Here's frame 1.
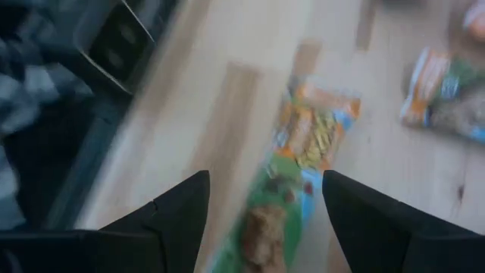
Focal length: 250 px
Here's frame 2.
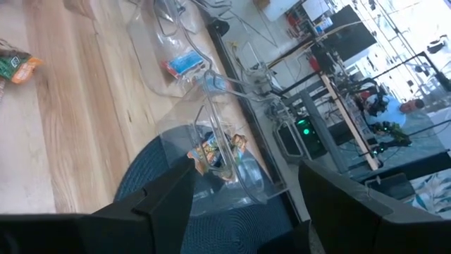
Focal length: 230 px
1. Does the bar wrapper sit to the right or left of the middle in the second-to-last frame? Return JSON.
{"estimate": "right"}
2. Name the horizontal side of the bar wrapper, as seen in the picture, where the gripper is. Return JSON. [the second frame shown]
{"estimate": "right"}
